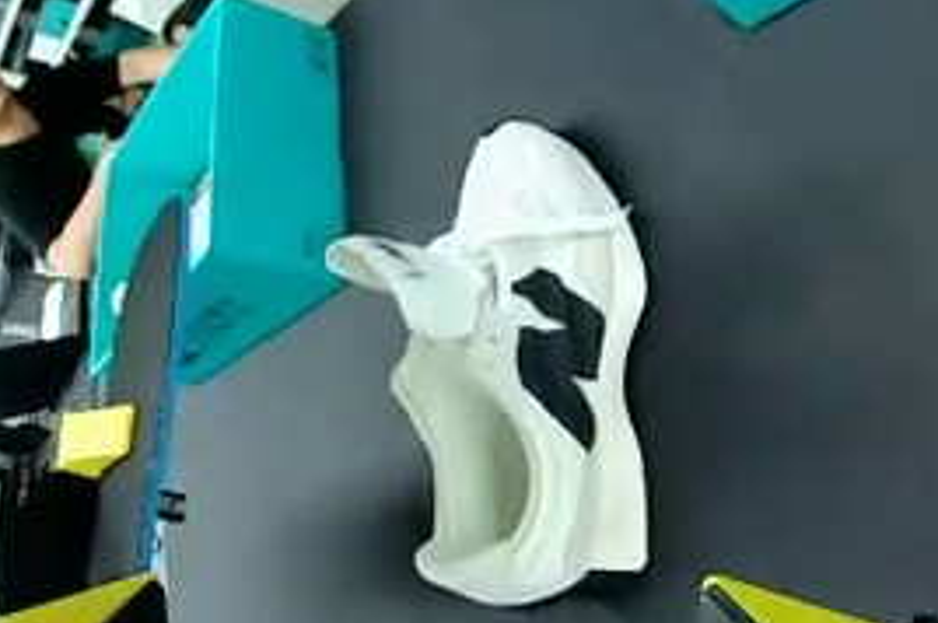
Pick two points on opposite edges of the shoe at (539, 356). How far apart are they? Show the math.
True size ≈ 14.0 cm
Edges: (397, 398), (636, 329)
Size in the image = √((636 - 397)² + (398 - 329)²) = 249 px
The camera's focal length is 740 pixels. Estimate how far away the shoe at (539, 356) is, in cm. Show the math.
Distance = focal length × true size / size in the image = 740 × 14.0 / 249 = 41.6 cm
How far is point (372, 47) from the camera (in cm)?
68.6
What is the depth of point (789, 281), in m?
0.345
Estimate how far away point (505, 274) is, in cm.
39.0
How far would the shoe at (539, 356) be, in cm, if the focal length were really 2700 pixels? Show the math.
Distance = focal length × true size / size in the image = 2700 × 14.0 / 249 = 151.8 cm
